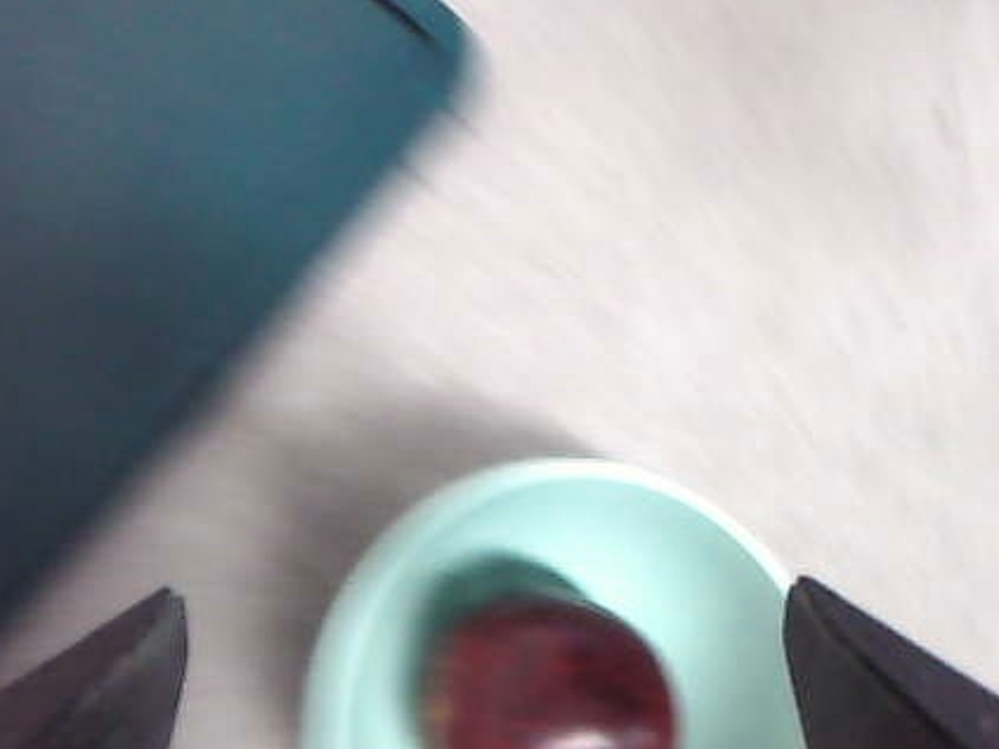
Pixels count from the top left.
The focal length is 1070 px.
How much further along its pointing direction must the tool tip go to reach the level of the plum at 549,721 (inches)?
Around 3.5 in to go.
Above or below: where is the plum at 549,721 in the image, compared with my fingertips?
In the image, the plum at 549,721 is below the fingertips.
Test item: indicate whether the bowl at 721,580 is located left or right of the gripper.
Going by the photo, right.
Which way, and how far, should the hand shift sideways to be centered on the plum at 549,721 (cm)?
Around 1.2 cm right.
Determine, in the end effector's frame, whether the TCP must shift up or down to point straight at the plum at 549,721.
Go down.
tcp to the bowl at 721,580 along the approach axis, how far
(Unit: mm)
About 127 mm.
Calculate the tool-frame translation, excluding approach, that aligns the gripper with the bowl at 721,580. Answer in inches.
It's 2.2 in right and 3.0 in down.
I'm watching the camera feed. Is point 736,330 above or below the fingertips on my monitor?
In the picture, point 736,330 is above the fingertips.
